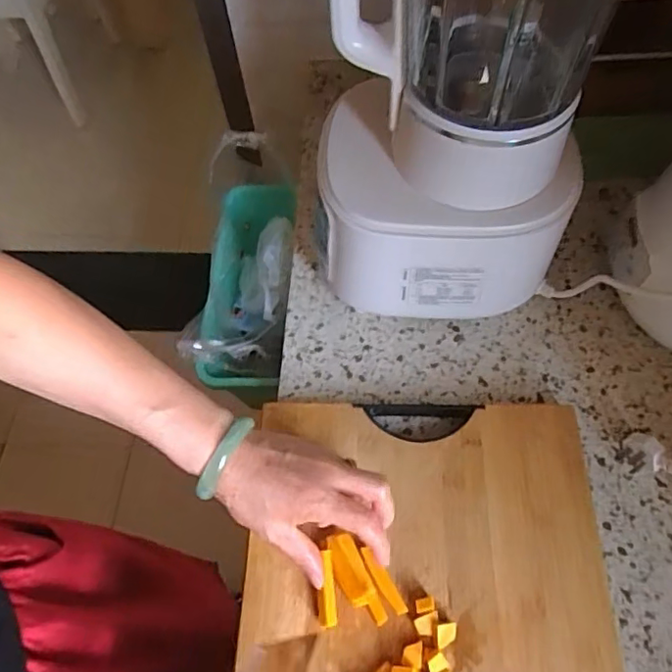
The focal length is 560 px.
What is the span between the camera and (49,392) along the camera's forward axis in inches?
15.60

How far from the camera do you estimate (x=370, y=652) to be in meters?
0.45

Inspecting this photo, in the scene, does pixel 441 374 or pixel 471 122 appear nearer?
pixel 471 122

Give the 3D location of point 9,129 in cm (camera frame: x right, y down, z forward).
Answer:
(-115.3, -73.9, 202.1)

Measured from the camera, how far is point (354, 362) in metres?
0.59

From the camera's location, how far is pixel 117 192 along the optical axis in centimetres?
211.4

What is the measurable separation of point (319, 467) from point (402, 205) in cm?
21.7

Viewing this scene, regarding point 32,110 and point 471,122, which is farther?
point 32,110

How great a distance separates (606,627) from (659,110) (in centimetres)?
61.0

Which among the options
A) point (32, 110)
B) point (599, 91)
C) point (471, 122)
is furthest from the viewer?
point (32, 110)

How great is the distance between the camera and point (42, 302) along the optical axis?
378mm

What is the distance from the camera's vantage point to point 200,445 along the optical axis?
416 mm

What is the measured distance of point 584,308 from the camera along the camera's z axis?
0.60 metres

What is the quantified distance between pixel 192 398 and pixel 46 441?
118.0 centimetres

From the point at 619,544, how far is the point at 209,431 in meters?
0.36

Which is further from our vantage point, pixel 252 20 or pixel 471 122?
pixel 252 20

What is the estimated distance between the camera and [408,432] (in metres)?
0.55

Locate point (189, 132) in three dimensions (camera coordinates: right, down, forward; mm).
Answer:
(-547, -771, 2104)

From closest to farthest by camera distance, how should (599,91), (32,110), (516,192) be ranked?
1. (516,192)
2. (599,91)
3. (32,110)

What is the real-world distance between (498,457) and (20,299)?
39.3 cm

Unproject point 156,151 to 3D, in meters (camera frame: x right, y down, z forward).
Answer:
(-0.673, -0.703, 2.122)

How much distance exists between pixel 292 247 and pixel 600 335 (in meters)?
0.35

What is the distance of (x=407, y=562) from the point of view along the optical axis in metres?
0.48
